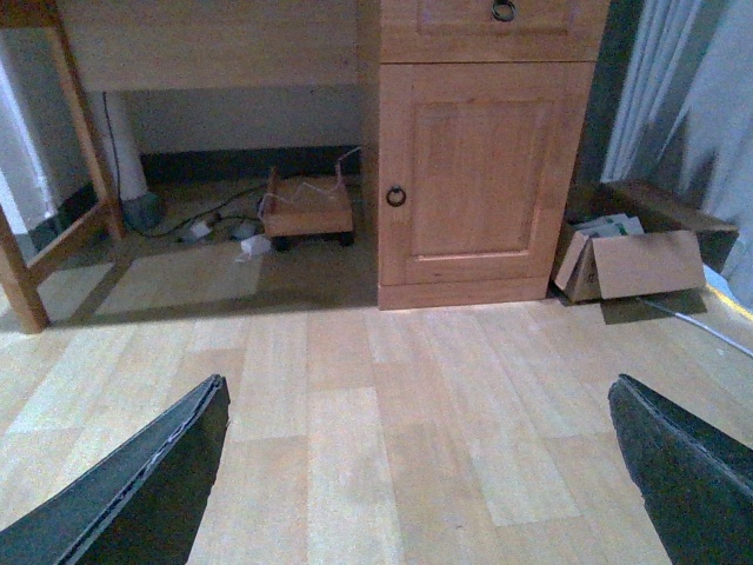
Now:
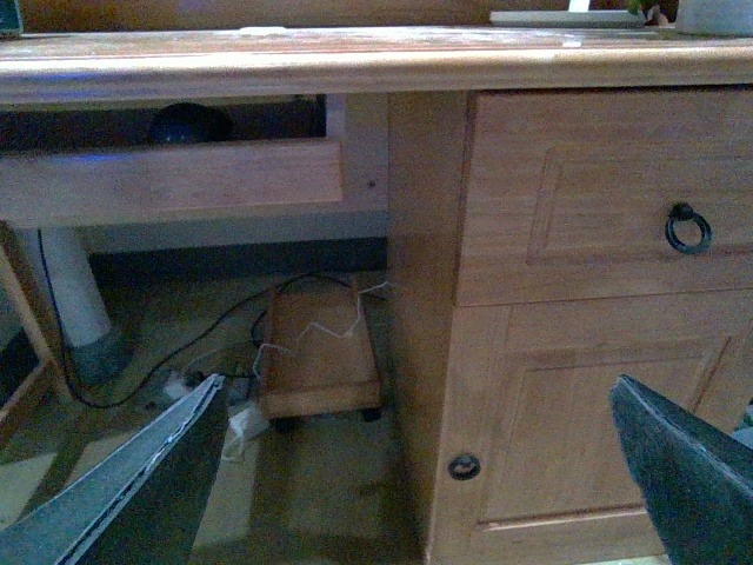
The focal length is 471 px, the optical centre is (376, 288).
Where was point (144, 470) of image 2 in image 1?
on the gripper
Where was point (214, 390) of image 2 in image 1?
on the gripper
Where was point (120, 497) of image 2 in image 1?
on the gripper
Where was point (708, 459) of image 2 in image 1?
on the gripper
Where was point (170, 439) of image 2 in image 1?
on the gripper
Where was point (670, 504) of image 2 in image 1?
on the gripper
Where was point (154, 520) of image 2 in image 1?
on the gripper
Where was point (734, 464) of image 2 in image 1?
on the gripper
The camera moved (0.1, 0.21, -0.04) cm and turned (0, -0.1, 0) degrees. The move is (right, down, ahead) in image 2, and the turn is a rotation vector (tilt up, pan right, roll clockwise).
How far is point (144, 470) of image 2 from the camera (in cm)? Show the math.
Same point in image 1: it moves with the camera, so can't triangulate
Depth by eye ~ 7.1 cm
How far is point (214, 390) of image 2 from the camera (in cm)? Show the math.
Same point in image 1: it moves with the camera, so can't triangulate
Depth by eye ~ 9.3 cm
